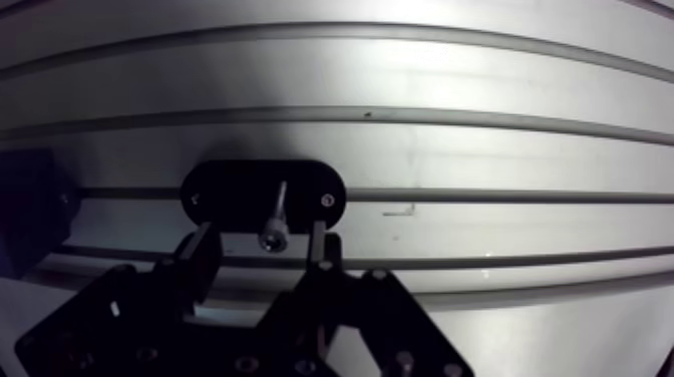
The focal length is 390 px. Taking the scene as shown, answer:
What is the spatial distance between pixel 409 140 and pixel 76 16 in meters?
0.24

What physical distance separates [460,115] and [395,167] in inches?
2.06

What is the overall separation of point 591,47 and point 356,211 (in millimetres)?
195

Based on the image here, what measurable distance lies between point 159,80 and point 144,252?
127 mm

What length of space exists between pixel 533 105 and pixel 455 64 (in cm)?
5.8

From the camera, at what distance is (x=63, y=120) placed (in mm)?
223

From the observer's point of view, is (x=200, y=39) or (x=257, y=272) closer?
(x=200, y=39)

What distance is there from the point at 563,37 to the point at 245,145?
8.45 inches

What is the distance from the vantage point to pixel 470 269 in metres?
0.26

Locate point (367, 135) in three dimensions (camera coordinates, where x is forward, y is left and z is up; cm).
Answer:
(22.5, -2.0, 3.7)

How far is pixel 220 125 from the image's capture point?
22.5 cm

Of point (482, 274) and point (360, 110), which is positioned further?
point (482, 274)

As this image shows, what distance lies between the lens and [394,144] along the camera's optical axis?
0.23 meters

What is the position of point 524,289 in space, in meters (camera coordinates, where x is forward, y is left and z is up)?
(0.262, -0.146, -0.069)

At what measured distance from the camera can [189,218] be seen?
0.810 feet

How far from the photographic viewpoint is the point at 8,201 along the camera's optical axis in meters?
0.18

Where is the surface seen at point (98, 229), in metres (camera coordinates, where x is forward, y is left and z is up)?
(0.253, 0.178, -0.023)

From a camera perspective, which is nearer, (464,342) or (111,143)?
(111,143)

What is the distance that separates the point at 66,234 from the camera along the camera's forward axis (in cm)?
24.7

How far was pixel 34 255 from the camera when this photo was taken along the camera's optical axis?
0.21 meters

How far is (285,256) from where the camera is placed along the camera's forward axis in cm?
25.4
